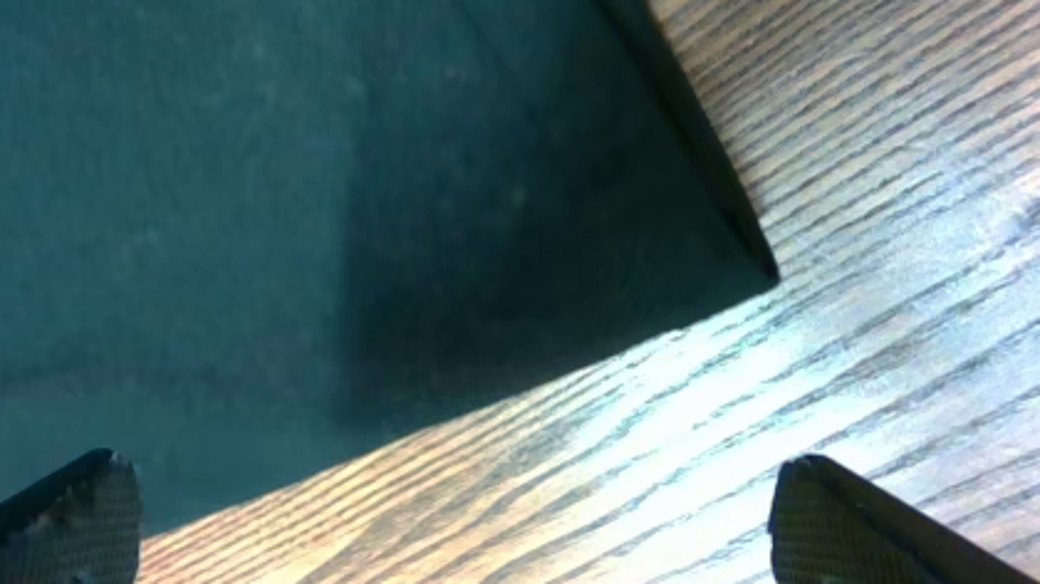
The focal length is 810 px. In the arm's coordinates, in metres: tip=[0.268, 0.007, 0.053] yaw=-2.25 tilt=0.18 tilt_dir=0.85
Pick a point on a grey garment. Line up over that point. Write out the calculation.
Grey garment: pixel (199, 164)
Spot straight below the gripper: (515, 253)
Offset right in the picture ≈ -0.063 m
Offset up in the picture ≈ 0.012 m
Picture right, in the arm's axes = (cos(yaw), sin(yaw)) = (cos(-2.25), sin(-2.25)) = (-0.628, -0.778)
Picture up, in the arm's axes = (-sin(yaw), cos(yaw)) = (0.778, -0.628)
Move = offset right · picture right + offset up · picture up = -0.063 · (-0.628, -0.778) + 0.012 · (0.778, -0.628) = (0.049, 0.041) m
Goal = tip + move = (0.268, 0.007) + (0.049, 0.041) = (0.317, 0.048) m
Distance to move = √(0.049² + 0.041²) = 0.064 m
Lined up already (within 0.02 m)? 0.064 ≥ 0.02, so no
